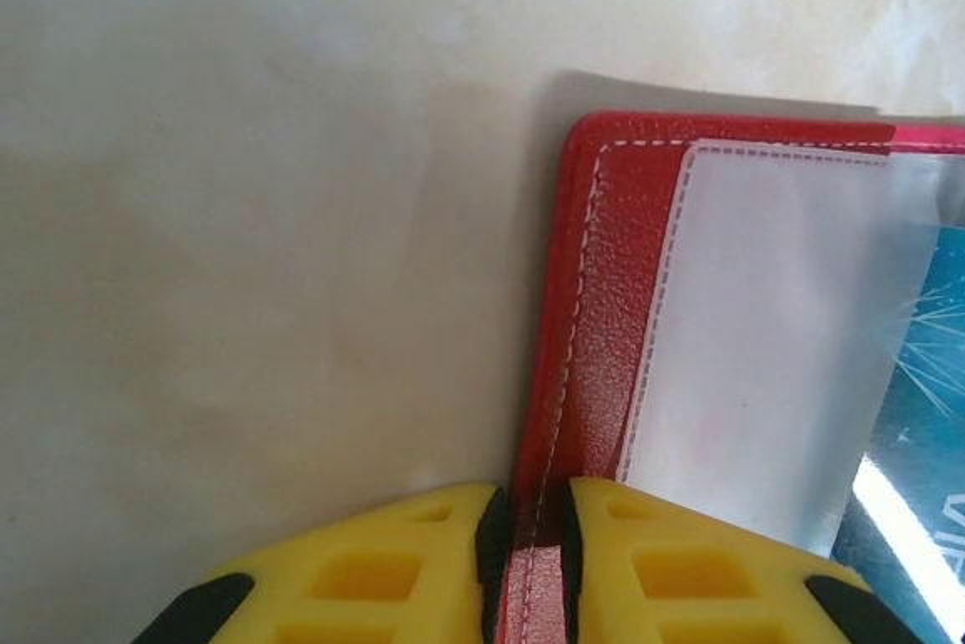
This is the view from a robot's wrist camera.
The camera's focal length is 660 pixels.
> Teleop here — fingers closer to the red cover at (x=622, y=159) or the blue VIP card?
red cover
